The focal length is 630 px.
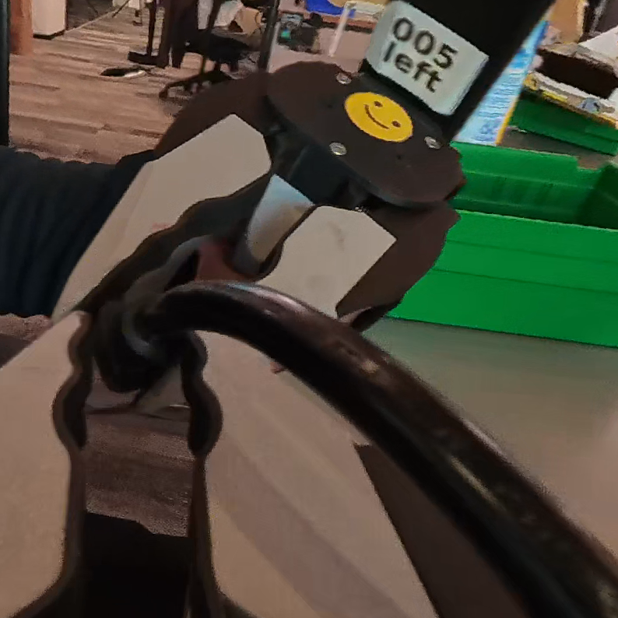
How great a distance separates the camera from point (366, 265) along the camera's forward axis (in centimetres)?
20.3

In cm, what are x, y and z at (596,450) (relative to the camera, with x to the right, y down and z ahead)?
(17.8, 9.8, 47.3)

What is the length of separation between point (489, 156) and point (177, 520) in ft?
3.009

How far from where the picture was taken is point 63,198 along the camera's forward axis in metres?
0.383

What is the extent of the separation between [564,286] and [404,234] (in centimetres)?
38.6

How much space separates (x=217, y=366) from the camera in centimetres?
11.3

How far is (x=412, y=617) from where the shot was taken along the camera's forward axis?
7.2 centimetres

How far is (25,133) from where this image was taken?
3.315m

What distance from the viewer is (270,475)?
88 mm

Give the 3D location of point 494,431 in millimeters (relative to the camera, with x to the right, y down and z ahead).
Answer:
(115, 86, 462)

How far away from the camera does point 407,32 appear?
0.239m

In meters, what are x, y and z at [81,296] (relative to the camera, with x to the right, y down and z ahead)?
(-0.060, -0.003, 0.156)

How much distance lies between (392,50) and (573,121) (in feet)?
3.651

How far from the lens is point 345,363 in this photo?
0.237ft

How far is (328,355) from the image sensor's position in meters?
0.074
